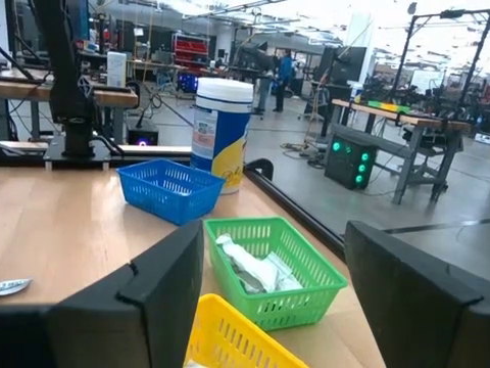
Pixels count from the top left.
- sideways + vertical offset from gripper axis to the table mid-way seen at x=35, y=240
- Left 28.1 centimetres / down 16.5 centimetres.
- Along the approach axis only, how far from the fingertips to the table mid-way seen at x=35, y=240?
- 28.4 centimetres.
